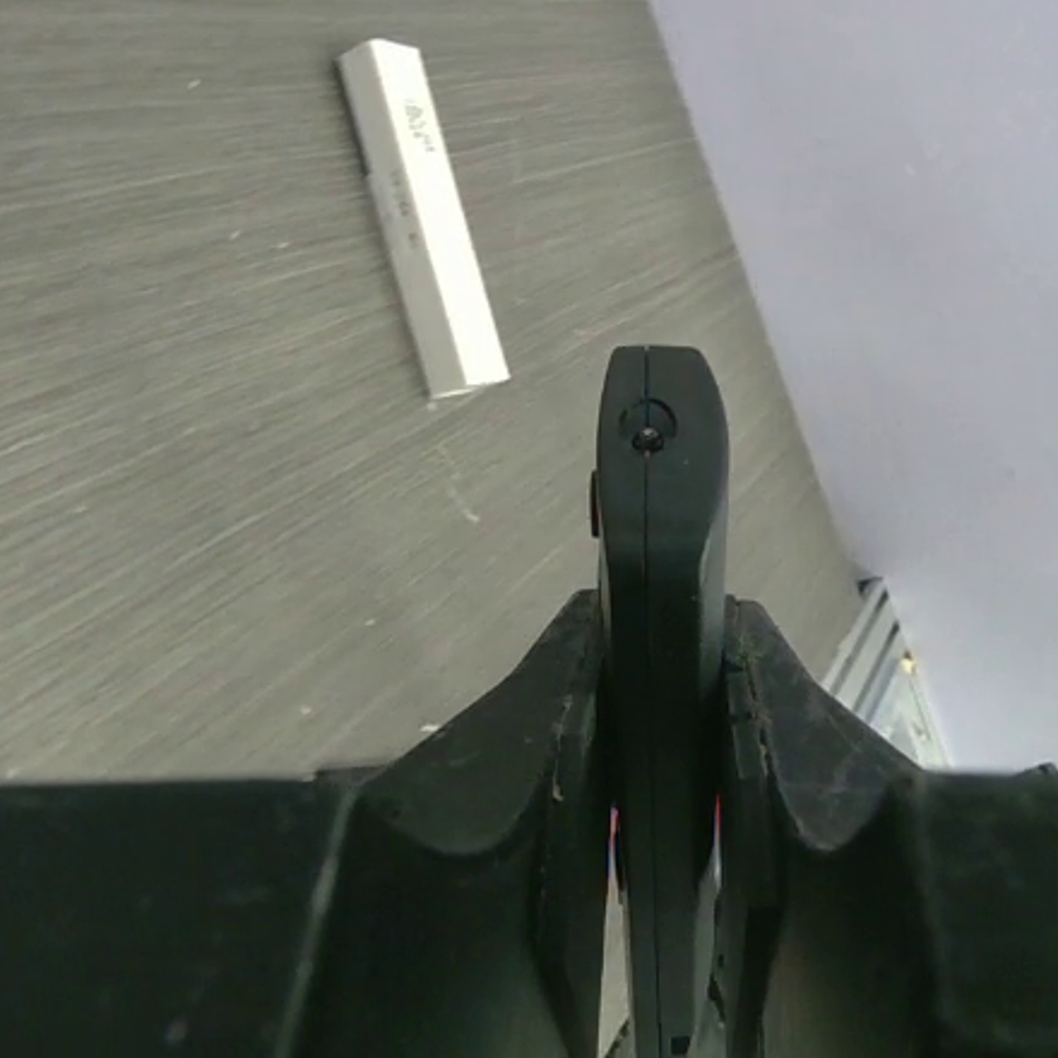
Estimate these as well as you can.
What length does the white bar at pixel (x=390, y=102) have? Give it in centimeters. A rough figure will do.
15
